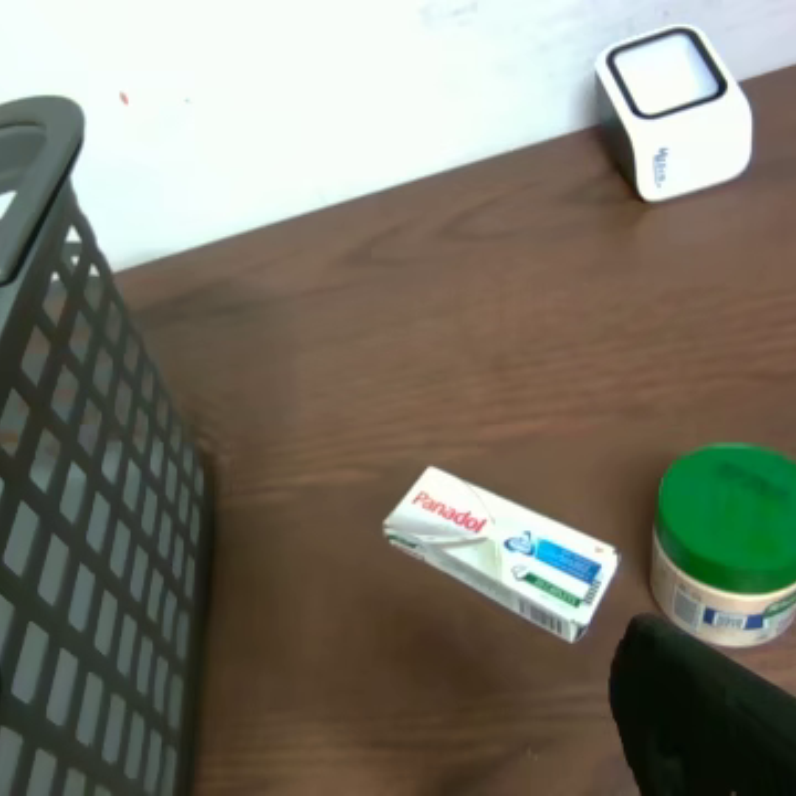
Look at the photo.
Suppose the green-lidded jar were placed in the white barcode scanner's spot. Would it appear larger in the camera image than it does now?
1: no
2: yes
1
Suppose scene points in front of the lens get negative z values. Which object's z is the minimum of the two, the green-lidded jar or the white barcode scanner?
1: the white barcode scanner
2: the green-lidded jar
1
